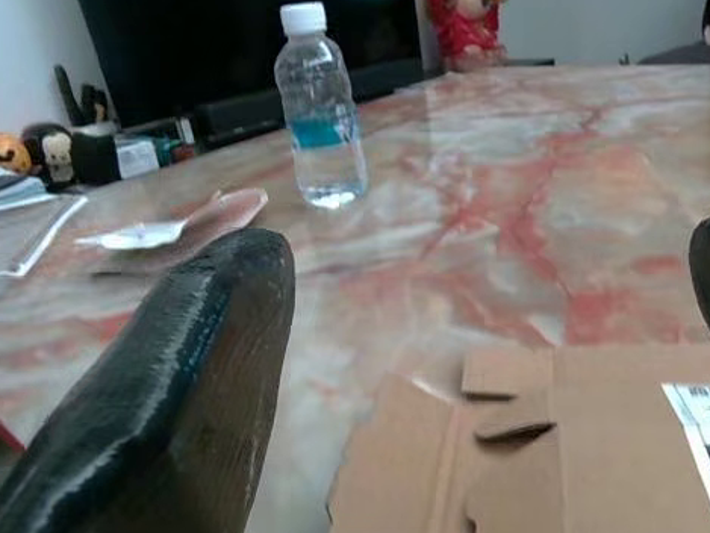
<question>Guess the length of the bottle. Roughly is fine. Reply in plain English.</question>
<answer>Estimated 14 cm.</answer>
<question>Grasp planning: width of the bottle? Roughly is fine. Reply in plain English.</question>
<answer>Around 5 cm across.</answer>
